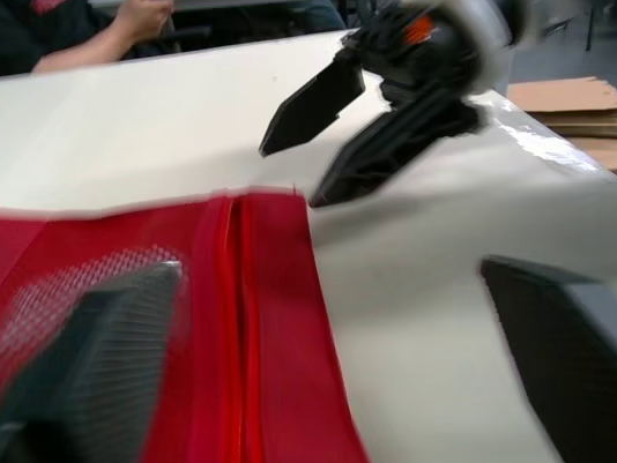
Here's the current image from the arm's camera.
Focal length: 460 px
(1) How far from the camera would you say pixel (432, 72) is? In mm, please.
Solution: 206 mm.
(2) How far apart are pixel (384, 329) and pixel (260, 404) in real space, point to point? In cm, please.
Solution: 5.9 cm.
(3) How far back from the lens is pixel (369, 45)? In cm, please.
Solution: 21.3 cm.
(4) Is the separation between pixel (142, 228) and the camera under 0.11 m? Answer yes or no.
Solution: No.
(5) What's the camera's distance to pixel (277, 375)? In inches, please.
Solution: 6.3 in.
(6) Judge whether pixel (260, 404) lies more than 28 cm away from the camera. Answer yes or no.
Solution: No.
